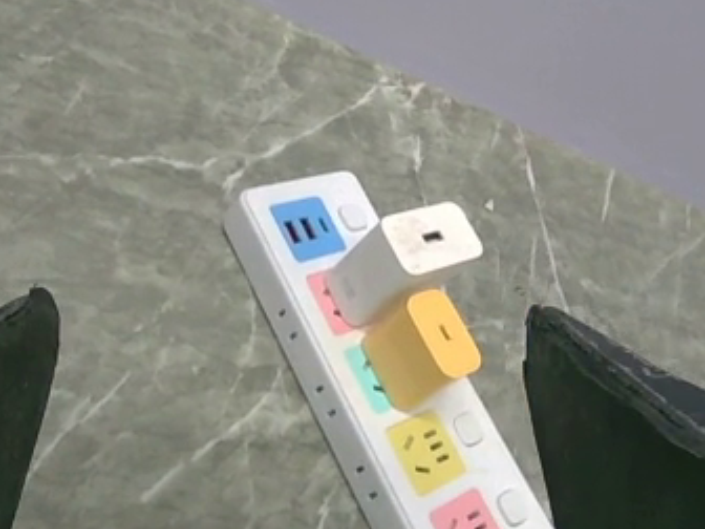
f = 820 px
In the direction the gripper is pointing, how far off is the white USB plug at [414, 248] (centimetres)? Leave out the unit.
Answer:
14.9
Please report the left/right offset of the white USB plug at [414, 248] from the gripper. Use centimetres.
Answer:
right: 4.7
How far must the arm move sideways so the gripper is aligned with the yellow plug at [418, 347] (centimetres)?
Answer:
right: 4.9
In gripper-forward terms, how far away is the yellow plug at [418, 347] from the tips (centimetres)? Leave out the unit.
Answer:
11.2
